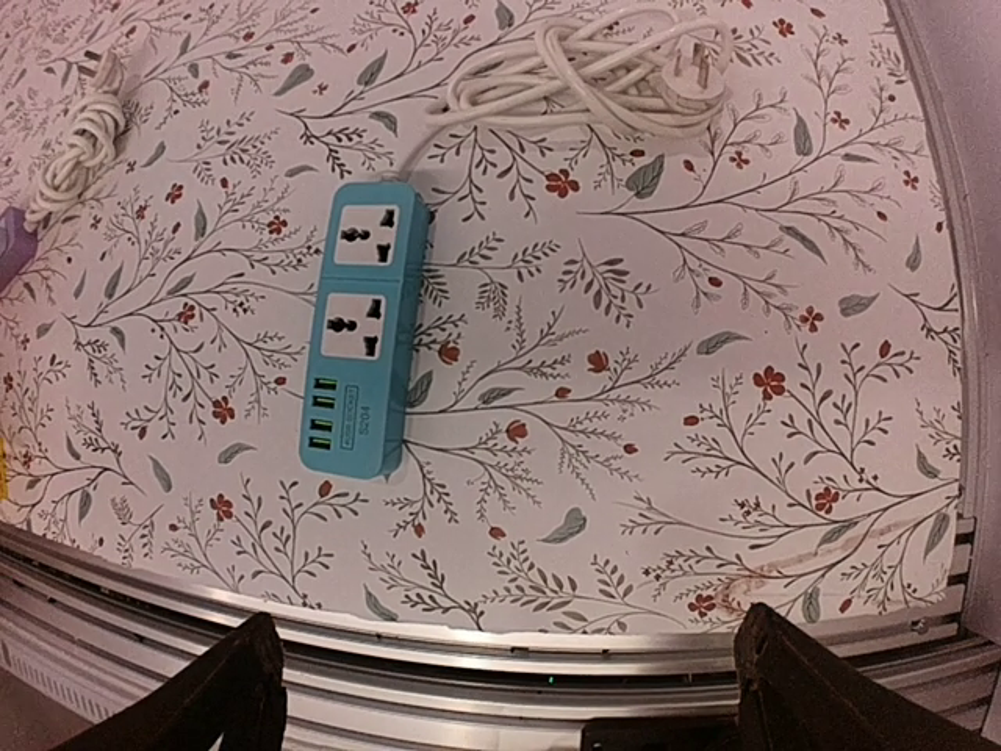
A bar sliding in from the left side of the image would reach which one last, the plug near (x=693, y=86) or the blue power strip?
1: the blue power strip
2: the plug
=> 2
From the camera, which is not to the right of the other, the blue power strip or the plug?
1: the plug
2: the blue power strip
=> 2
If a waterline drawn on the image rose steadily from its bottom edge, which of the plug or the blue power strip would it reach last?
1: the plug
2: the blue power strip
=> 1
